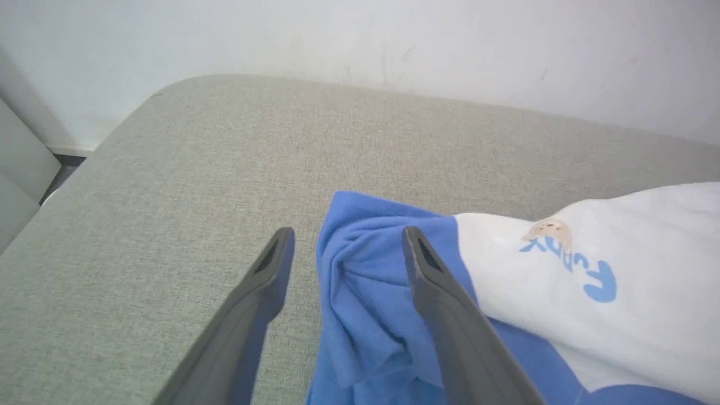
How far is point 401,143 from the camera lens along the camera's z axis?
26.7 centimetres

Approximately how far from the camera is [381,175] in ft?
0.771

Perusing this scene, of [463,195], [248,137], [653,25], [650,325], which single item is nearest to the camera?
[650,325]

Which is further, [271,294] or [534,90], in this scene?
[534,90]

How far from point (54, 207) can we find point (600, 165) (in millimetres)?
500

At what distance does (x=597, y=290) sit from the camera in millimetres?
133

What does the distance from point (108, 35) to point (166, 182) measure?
0.482 m

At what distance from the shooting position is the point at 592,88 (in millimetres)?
447

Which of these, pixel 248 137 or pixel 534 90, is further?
pixel 534 90

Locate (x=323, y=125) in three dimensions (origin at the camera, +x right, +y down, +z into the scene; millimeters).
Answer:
(-36, -92, 281)

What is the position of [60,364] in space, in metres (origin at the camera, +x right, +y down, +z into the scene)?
(-0.164, 0.082, 0.140)

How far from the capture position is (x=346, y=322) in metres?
0.118

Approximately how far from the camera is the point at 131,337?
0.494 ft

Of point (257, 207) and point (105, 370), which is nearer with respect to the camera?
point (105, 370)

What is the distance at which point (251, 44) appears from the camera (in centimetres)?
46.0

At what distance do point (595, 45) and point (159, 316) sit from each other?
2.049 ft

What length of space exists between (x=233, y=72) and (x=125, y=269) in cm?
44.8

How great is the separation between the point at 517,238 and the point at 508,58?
1.382ft

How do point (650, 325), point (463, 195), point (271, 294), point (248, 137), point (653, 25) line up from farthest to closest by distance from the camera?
point (653, 25), point (248, 137), point (463, 195), point (650, 325), point (271, 294)

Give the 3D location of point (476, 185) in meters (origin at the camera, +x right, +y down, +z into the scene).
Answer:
(0.100, -0.026, 0.234)

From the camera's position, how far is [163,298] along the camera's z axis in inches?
6.48

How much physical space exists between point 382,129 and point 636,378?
0.836 feet

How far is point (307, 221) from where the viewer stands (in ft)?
0.665
